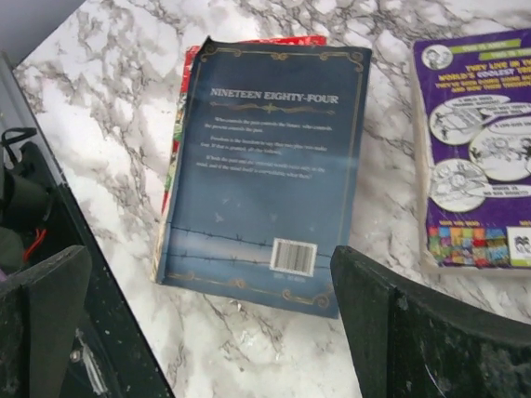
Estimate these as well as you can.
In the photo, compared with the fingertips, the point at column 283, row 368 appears lower.
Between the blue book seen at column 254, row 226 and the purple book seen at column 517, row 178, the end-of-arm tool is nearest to the blue book.
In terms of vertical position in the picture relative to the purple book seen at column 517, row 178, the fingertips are further down.
